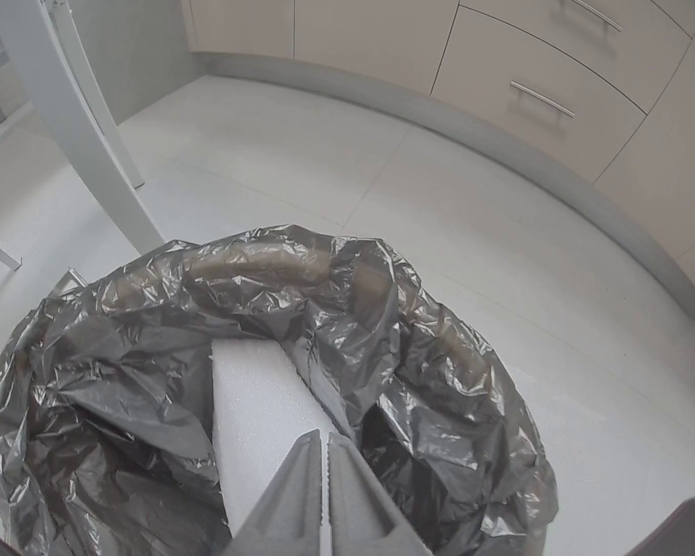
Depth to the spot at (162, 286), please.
The spot at (162, 286) sits about 0.117 m away.

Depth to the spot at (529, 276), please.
The spot at (529, 276) sits about 0.458 m away.

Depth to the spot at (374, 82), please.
The spot at (374, 82) sits about 0.619 m away.

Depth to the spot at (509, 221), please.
The spot at (509, 221) sits about 0.529 m away.

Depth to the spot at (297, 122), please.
The spot at (297, 122) sits about 0.614 m away.

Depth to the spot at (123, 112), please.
The spot at (123, 112) sits about 0.557 m away.

